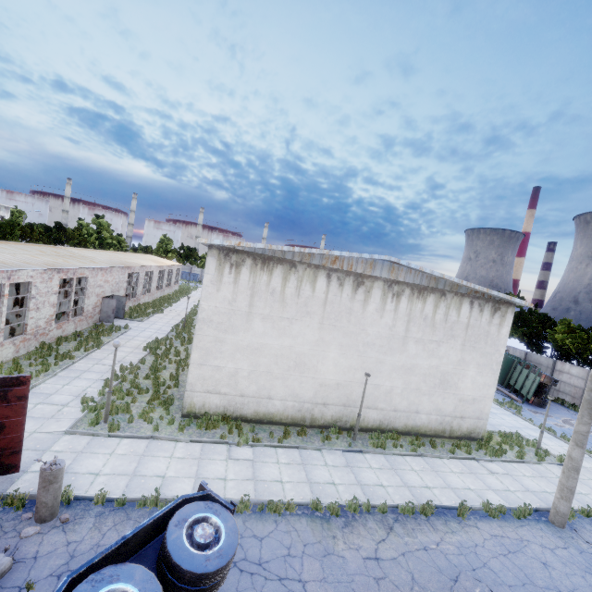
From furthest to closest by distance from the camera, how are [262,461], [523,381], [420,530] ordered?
[523,381]
[262,461]
[420,530]

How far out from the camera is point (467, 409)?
1634 centimetres

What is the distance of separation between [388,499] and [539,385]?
2225cm

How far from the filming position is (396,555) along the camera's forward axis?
27.9 feet

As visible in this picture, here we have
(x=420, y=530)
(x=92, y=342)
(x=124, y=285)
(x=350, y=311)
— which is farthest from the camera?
(x=124, y=285)

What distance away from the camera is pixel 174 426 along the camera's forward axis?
12.7 metres

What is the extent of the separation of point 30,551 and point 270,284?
1058 cm

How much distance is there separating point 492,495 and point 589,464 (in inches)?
371

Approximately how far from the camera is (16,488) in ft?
27.5

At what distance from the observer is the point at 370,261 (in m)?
14.4

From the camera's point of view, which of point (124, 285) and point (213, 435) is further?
point (124, 285)

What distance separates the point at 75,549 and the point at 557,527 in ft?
51.1

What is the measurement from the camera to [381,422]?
608 inches

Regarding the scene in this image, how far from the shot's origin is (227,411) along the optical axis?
1387 centimetres

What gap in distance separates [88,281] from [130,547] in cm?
2315

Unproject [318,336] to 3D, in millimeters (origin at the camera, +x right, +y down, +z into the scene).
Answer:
(1095, 1943, 14297)

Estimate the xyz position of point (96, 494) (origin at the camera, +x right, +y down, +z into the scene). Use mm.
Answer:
(-5566, 5541, 8266)

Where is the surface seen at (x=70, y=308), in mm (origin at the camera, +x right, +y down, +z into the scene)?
(-16110, 893, 21172)

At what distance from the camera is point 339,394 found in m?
14.8

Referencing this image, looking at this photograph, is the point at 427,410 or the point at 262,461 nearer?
the point at 262,461

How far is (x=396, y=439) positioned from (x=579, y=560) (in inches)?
261

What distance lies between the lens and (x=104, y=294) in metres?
26.2

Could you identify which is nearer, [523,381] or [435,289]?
[435,289]
